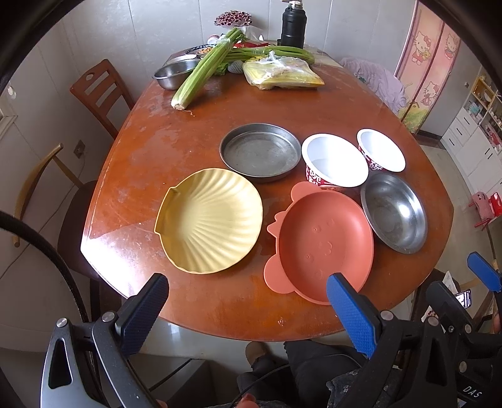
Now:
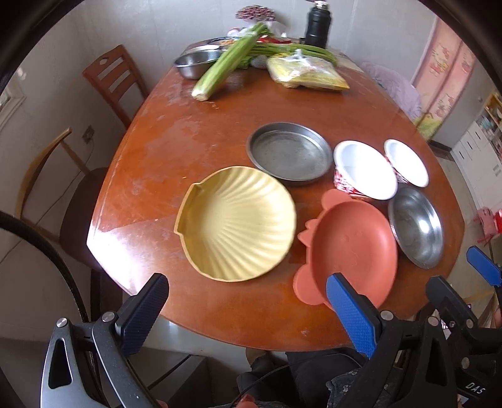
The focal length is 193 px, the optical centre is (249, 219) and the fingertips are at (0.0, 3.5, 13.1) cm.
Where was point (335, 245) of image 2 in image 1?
[306, 236]
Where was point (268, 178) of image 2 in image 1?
[238, 177]
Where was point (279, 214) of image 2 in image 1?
[248, 210]
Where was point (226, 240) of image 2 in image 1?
[201, 236]
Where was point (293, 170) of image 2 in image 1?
[264, 168]
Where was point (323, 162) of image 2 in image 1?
[294, 157]
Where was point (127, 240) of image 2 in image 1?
[115, 244]
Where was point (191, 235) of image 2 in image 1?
[169, 235]
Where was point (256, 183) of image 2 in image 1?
[227, 183]
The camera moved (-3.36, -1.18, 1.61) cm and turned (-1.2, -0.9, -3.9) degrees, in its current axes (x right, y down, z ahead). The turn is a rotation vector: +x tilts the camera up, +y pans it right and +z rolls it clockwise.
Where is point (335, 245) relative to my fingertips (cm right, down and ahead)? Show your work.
In image 1: (306, 236)
Lens distortion: too large to triangulate
Depth by eye ≈ 23.5 cm
Right of the camera ≈ 11.3 cm
Down from the camera ≈ 3.5 cm
From the fingertips = (right, down, depth) - fingertips = (11.3, 3.5, 23.5) - (0.0, 3.5, 13.1) = (11.3, 0.0, 10.4) cm
Between the fingers? no
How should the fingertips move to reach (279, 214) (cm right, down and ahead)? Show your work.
In image 1: (248, 210)
Lens distortion: small
Without the rotation = (248, 210) rotated by (1.2, 0.9, 3.9) degrees = (252, 206)
Shift in x = 252 - 279 = -27 px
Pixels from centre = 252 - 249 = 3 px
Depth = (focal length · move right - pixels from centre · move ahead) / shift = (193 · (-3.36) - 3 · 1.61) / (-27) = (-648.48 - 4.83) / (-27) = -653.31 / (-27) = 24.2 cm
Right of the camera = (x - centre x) · depth / focal length = (279 - 249) · 24.2 / 193 = 3.8 cm
Down from the camera = (y - centre y) · depth / focal length = (214 - 219) · 24.2 / 193 = -0.6 cm
From the fingertips = (right, down, depth) - fingertips = (3.8, -0.6, 24.2) - (0.0, 3.5, 13.1) = (3.8, -4.1, 11.1) cm
Between the fingers? no
